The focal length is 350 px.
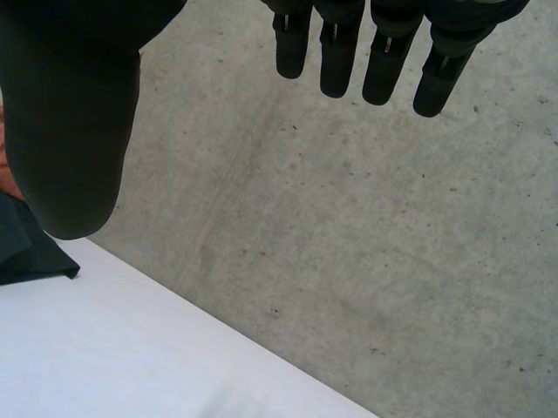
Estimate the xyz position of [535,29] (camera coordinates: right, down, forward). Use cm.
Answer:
(46.4, -31.6, 60.8)

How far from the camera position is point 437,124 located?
63.8 centimetres

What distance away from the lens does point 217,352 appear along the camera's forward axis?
59.3cm

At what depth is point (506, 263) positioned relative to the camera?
0.609m

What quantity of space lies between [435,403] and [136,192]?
0.737 m

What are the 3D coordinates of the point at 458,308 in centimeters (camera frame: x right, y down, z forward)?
(33.3, 18.8, 62.4)

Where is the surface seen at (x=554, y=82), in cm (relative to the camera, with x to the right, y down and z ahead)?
(49.1, -21.9, 59.9)

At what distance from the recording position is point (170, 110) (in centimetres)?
75.1

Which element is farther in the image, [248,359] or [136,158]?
[136,158]

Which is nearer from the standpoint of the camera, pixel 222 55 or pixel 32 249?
pixel 32 249

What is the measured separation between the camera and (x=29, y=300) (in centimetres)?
48.5

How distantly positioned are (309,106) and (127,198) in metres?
0.446

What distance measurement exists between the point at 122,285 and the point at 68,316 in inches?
6.55

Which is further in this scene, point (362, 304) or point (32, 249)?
point (362, 304)

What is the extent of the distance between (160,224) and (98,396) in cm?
41.0

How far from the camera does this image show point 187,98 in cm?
74.4

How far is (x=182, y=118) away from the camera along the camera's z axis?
745mm

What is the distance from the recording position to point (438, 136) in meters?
0.637

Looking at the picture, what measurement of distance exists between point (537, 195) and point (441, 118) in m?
0.214

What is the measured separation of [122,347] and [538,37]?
0.859 m

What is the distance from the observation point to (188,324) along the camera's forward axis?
63.8 cm
